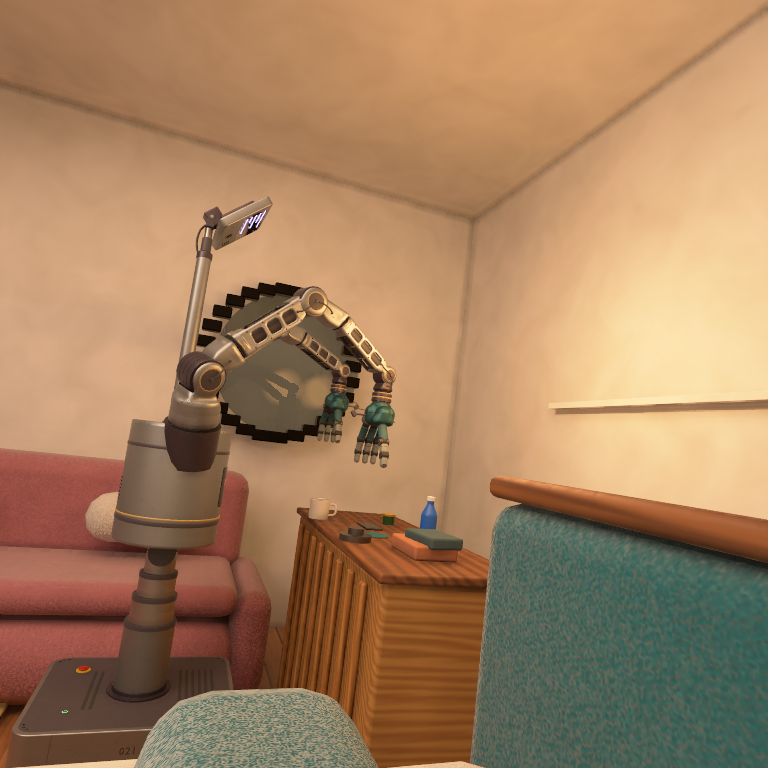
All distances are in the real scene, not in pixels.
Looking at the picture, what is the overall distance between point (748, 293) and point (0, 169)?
3764 mm

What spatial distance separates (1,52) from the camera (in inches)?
109.24

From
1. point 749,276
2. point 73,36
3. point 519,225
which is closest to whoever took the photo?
point 749,276

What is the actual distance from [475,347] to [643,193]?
5.009ft

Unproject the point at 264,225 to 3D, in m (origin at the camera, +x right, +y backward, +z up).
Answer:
(-0.791, -3.497, 1.049)

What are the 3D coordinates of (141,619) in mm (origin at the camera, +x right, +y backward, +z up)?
(-819, -1785, -795)

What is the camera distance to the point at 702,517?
711 millimetres

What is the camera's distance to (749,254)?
1.893 m

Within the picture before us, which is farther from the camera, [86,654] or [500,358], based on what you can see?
[500,358]

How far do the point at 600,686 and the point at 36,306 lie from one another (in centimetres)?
332.8

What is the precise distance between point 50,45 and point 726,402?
348.3cm

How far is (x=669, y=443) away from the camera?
208.6 centimetres

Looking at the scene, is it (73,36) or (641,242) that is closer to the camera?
(641,242)

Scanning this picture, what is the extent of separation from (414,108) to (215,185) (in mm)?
1395

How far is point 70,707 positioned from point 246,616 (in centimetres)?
79.4

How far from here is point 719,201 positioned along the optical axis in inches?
80.45

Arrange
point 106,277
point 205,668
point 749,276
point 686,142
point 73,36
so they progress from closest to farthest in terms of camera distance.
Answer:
point 749,276
point 205,668
point 686,142
point 73,36
point 106,277

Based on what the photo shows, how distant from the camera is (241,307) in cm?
327.0

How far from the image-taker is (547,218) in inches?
122.96

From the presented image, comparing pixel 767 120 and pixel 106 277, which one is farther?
pixel 106 277

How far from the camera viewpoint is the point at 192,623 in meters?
2.323

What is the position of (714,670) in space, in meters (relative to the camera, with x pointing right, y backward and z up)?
(0.407, -0.650, -0.352)

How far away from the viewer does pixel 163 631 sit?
1804 millimetres
